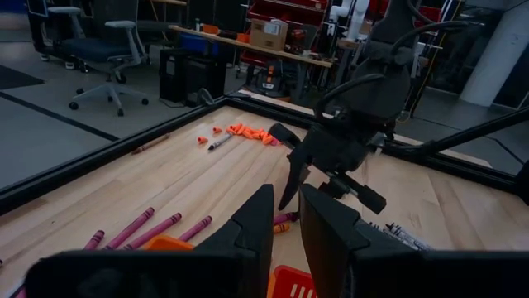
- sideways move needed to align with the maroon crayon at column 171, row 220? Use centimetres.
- 12.7 cm to the left
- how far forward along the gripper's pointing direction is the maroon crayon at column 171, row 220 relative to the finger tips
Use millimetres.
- 181 mm
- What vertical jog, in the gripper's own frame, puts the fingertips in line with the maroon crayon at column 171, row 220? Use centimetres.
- 13.5 cm down
